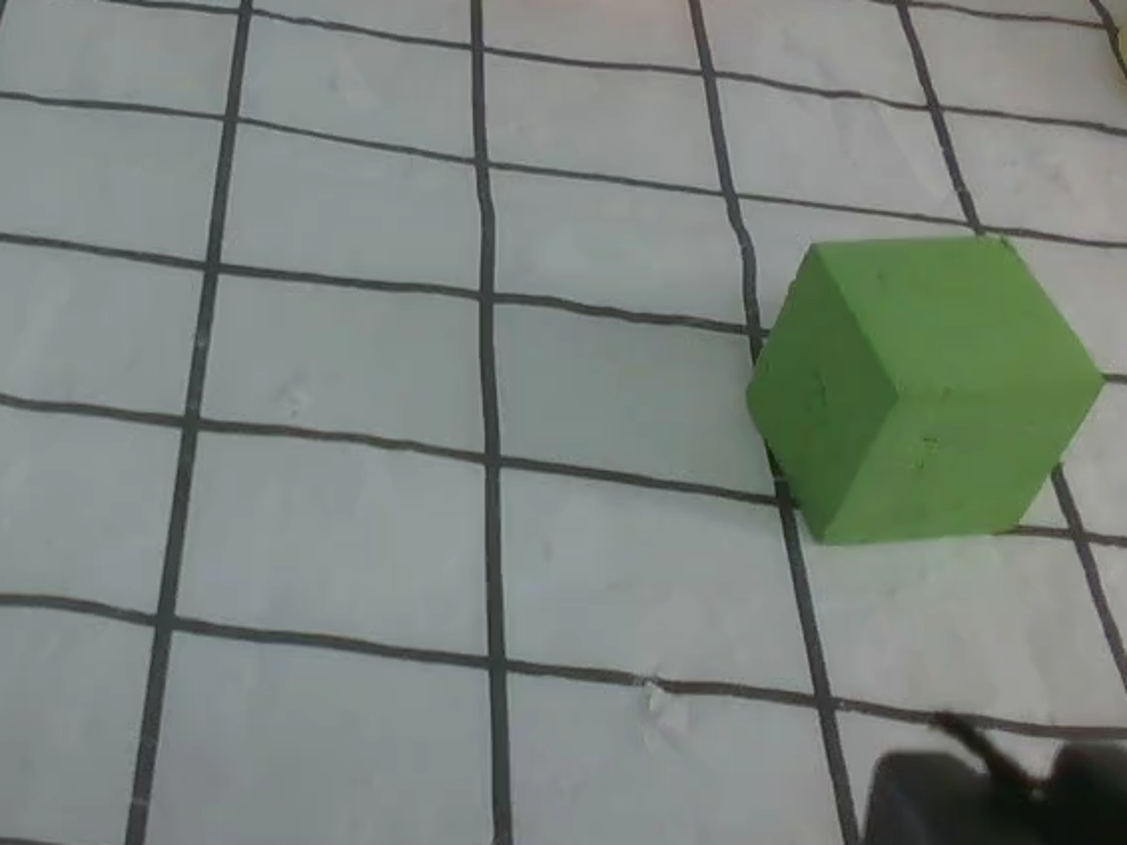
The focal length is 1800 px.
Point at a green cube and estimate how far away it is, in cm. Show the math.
Pixel: (926, 379)
Edges: (748, 397), (1101, 379)
Size in pixels = √((1101 - 748)² + (397 - 379)²) = 353 px
Actual size ≈ 5.7 cm
Distance from the camera = focal length × actual size / size in pixels = 1800 × 5.7 / 353 = 29.1 cm
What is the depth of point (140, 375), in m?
0.303
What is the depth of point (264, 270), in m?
0.327
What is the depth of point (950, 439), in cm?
27.7
